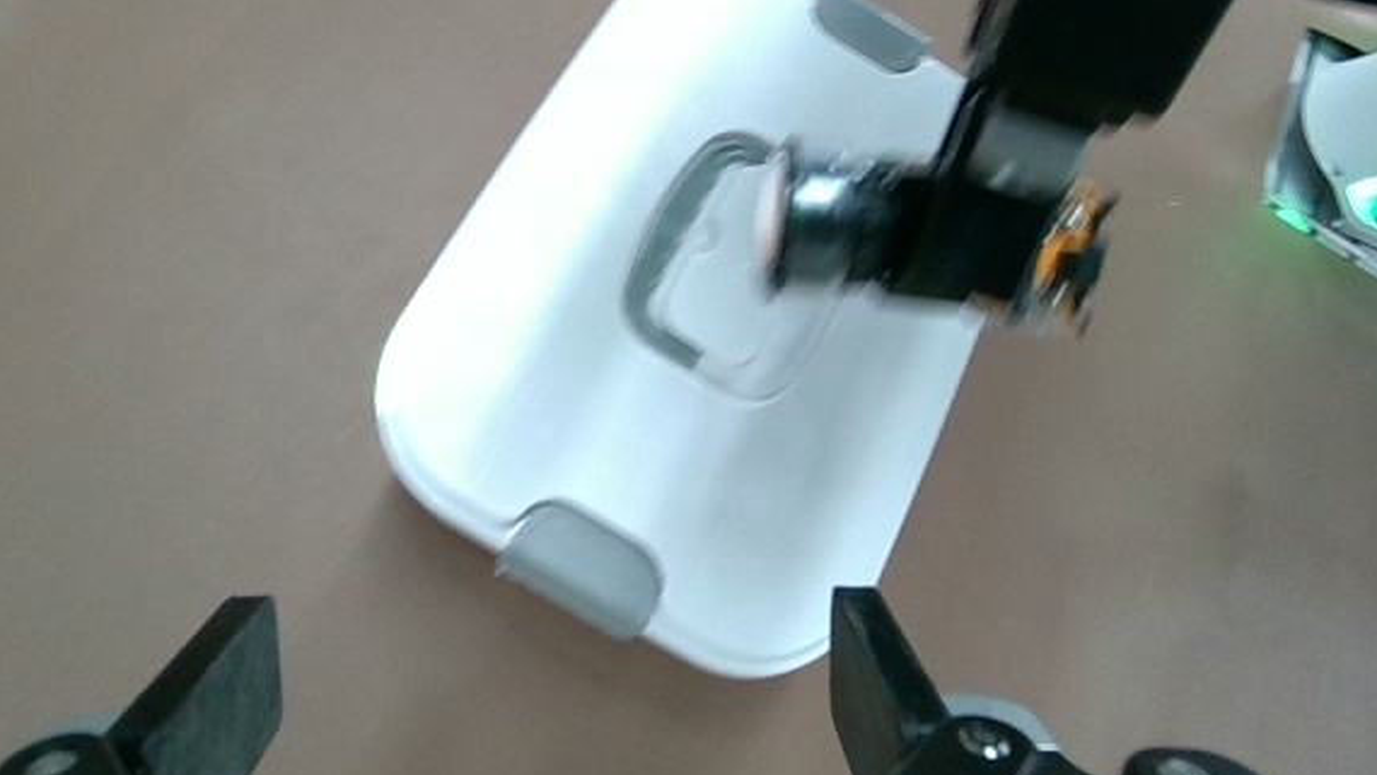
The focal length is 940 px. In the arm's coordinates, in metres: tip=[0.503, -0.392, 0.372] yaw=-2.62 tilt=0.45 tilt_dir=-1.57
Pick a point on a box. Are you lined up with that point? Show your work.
Box: at (539, 394)
Spot straight below the gripper: (446, 568)
Gap right in the image ≈ 0.029 m
Gap up in the image ≈ 0.074 m
Image right, in the arm's axes = (cos(yaw), sin(yaw)) = (cos(-2.62), sin(-2.62)) = (-0.867, -0.498)
Image up, in the arm's axes = (-sin(yaw), cos(yaw)) = (0.498, -0.867)
Move = gap right × image right + gap up × image up = 0.029 × (-0.867, -0.498) + 0.074 × (0.498, -0.867) = (0.012, -0.079) m
New position = tip + move = (0.503, -0.392) + (0.012, -0.079) = (0.515, -0.471) m
Distance to move = √(0.012² + (-0.079)²) = 0.080 m
Lined up (within 0.02 m)? 0.080 ≥ 0.02, so no
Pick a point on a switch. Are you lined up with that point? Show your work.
Switch: at (1059, 276)
Spot straight below the gripper: (446, 568)
Gap right in the image ≈ 0.212 m
Gap up in the image ≈ 0.106 m
Image right, in the arm's axes = (cos(yaw), sin(yaw)) = (cos(-2.62), sin(-2.62)) = (-0.867, -0.498)
Image up, in the arm's axes = (-sin(yaw), cos(yaw)) = (0.498, -0.867)
Move = gap right × image right + gap up × image up = 0.212 × (-0.867, -0.498) + 0.106 × (0.498, -0.867) = (-0.131, -0.197) m
New position = tip + move = (0.503, -0.392) + (-0.131, -0.197) = (0.372, -0.589) m
Distance to move = √((-0.131)² + (-0.197)²) = 0.237 m
Lined up (within 0.02 m)? 0.237 ≥ 0.02, so no
